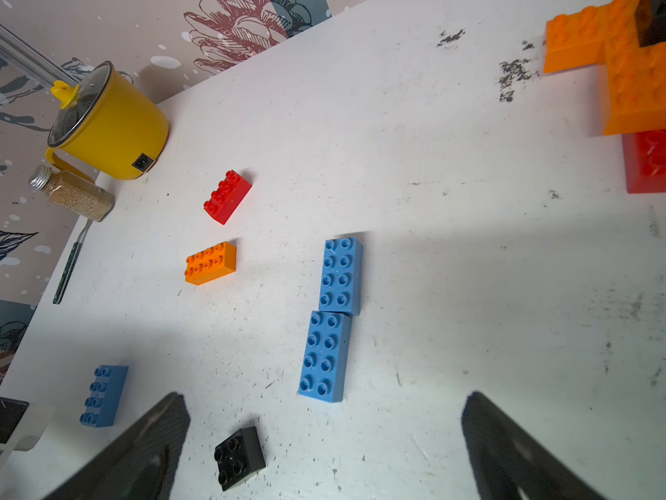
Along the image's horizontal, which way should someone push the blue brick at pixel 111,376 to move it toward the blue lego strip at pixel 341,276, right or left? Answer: Right
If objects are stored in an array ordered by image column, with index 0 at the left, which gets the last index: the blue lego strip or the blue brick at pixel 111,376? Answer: The blue lego strip
